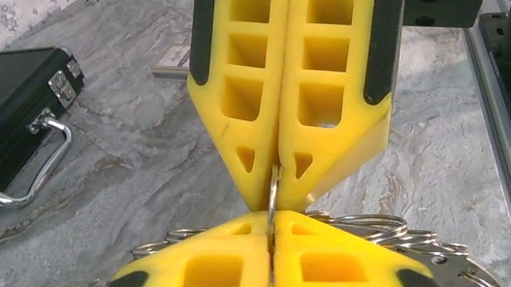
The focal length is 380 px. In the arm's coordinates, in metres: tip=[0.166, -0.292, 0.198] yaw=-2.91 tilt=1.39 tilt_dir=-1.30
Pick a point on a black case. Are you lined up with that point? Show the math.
Black case: pixel (0, 89)
Spot straight below the gripper: (269, 232)
Error right in the picture ≈ -0.317 m
Error up in the picture ≈ 0.273 m
Picture right, in the arm's axes = (cos(yaw), sin(yaw)) = (cos(-2.91), sin(-2.91)) = (-0.973, -0.230)
Picture up, in the arm's axes = (-sin(yaw), cos(yaw)) = (0.230, -0.973)
Move = error right × picture right + error up × picture up = -0.317 × (-0.973, -0.230) + 0.273 × (0.230, -0.973) = (0.371, -0.193) m
Goal = tip + move = (0.166, -0.292) + (0.371, -0.193) = (0.537, -0.485) m
Distance to move = √(0.371² + (-0.193)²) = 0.418 m
Lined up (within 0.02 m)? 0.418 ≥ 0.02, so no
